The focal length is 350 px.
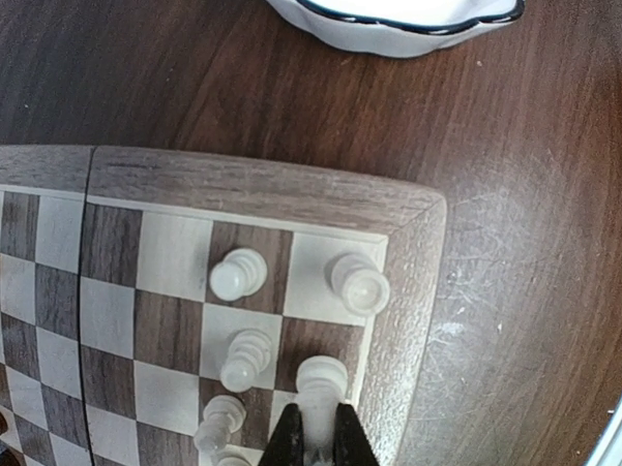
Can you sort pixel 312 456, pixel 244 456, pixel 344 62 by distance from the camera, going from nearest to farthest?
pixel 312 456 → pixel 244 456 → pixel 344 62

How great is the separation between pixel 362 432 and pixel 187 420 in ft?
0.285

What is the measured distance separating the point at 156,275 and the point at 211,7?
0.434 feet

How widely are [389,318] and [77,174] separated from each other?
14.0 cm

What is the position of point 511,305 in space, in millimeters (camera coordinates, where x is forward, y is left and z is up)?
(144, -95, -34)

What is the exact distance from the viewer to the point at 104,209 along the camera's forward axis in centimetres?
12.4

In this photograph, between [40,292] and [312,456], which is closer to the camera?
[312,456]

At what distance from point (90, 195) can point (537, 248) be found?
20.2 cm

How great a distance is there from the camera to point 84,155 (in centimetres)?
12.3

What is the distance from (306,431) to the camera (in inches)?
3.27

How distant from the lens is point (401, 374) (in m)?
0.122

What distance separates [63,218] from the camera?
0.408 feet

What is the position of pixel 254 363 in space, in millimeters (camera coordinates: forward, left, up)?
(103, 18, -41)

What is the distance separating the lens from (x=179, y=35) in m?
0.147

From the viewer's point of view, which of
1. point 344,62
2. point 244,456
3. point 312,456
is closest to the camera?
point 312,456

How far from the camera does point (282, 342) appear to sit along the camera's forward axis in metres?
0.123

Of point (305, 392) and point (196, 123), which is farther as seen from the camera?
point (196, 123)

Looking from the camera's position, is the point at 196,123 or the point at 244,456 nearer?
the point at 244,456

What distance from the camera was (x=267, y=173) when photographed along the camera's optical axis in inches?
4.79

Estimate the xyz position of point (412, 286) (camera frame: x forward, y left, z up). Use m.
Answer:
(0.122, -0.037, -0.019)

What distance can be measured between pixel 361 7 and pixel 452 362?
0.171 metres

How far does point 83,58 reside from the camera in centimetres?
14.9

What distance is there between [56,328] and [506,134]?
0.746 ft
